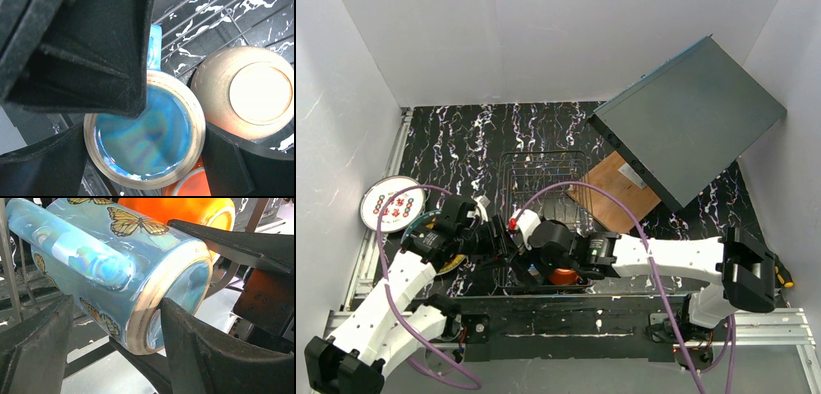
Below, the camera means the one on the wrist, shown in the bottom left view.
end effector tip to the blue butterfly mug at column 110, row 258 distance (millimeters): 36
